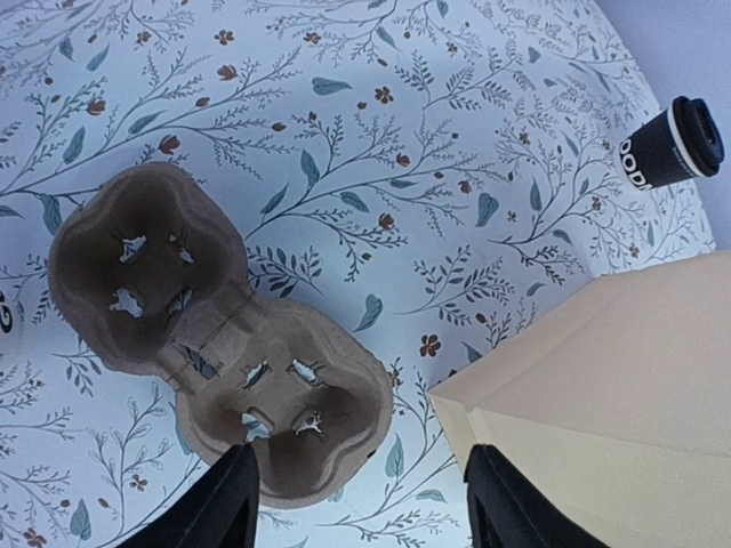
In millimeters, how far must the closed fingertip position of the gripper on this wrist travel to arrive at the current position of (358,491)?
174

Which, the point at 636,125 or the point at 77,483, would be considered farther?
the point at 636,125

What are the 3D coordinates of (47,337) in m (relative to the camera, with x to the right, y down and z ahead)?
(-0.206, 0.045, 0.195)

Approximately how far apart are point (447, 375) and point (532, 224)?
0.152m

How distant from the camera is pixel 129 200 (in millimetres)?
193

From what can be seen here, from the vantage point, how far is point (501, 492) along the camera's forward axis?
6.9 cm

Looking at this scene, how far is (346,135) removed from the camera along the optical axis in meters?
0.280

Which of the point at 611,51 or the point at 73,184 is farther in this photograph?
the point at 611,51

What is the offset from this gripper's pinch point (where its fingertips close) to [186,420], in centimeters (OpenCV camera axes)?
(-9.1, 2.7, 8.3)

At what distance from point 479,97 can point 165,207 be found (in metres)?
0.282

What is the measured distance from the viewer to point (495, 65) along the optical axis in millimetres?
344

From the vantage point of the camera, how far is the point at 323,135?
27.5 cm

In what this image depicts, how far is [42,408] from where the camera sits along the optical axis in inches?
7.29

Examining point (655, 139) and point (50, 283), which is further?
point (655, 139)

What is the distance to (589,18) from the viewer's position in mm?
442

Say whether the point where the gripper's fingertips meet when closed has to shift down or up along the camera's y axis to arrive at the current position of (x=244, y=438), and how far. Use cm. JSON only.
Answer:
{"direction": "down", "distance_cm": 4.5}

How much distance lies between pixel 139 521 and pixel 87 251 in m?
0.176

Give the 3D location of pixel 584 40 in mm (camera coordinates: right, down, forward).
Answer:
(309, -317, 417)

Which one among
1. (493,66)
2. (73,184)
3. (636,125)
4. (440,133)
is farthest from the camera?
(636,125)

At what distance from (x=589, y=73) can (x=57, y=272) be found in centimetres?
57.4

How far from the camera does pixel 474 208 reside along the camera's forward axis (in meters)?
0.301

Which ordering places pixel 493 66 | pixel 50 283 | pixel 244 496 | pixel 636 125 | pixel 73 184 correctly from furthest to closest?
pixel 636 125, pixel 493 66, pixel 73 184, pixel 50 283, pixel 244 496

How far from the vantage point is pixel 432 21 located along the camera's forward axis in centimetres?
33.3

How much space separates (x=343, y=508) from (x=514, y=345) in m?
0.167

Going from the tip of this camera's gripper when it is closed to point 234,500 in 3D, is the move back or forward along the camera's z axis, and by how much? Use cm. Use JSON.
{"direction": "back", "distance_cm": 1.9}

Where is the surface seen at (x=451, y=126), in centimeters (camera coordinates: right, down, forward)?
(7.6, -12.1, 31.0)

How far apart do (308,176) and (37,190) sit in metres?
0.203
